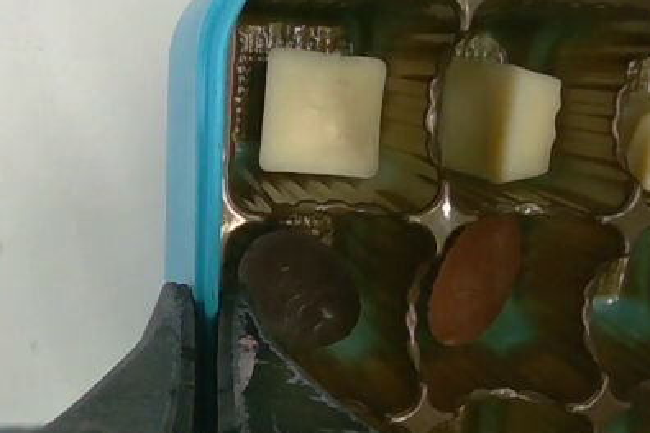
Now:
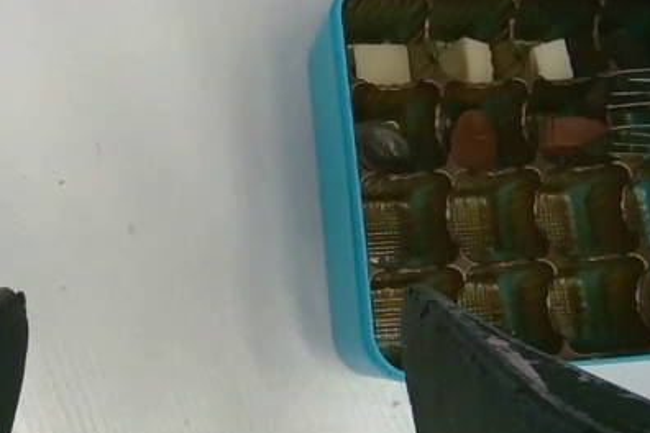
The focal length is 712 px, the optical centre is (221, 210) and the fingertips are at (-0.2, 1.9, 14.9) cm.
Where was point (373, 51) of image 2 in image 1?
[310, 74]
